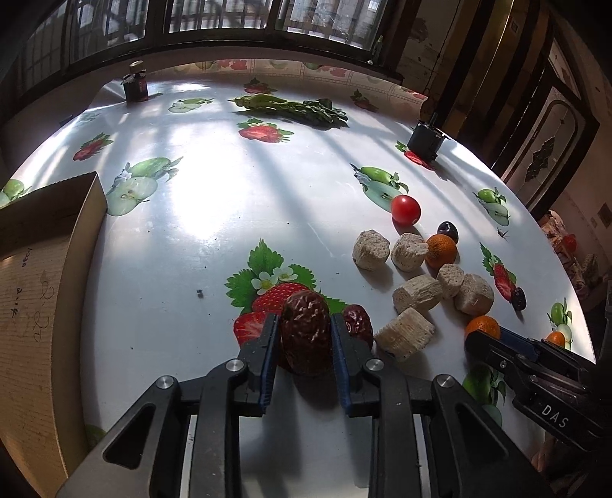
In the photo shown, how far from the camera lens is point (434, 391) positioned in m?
0.058

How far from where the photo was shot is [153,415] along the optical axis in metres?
0.049

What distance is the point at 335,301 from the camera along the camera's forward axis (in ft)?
0.473

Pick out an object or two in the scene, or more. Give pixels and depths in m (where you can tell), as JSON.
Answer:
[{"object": "small jar", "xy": [136, 86]}, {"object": "wrinkled red date", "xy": [306, 329], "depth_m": 0.101}, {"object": "open cardboard box", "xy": [41, 276]}, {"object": "round table", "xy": [214, 199], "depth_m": 0.174}]

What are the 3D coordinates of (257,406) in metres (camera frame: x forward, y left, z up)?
(0.062, 0.015, -0.046)

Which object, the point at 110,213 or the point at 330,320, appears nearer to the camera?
the point at 330,320

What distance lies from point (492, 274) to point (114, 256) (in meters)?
0.349

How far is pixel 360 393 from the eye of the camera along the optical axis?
65 millimetres

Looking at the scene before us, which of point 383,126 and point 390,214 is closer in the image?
point 390,214

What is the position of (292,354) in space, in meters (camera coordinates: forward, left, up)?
(0.102, 0.006, -0.044)

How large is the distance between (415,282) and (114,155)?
1.092 ft

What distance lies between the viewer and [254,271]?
144mm

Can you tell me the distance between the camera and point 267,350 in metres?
0.083

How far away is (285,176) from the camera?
0.211 meters

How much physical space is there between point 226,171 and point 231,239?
3.31 inches

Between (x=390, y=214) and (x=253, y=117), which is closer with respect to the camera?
(x=390, y=214)

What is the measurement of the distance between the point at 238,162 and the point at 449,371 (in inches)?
10.04

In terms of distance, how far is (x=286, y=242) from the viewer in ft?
0.536
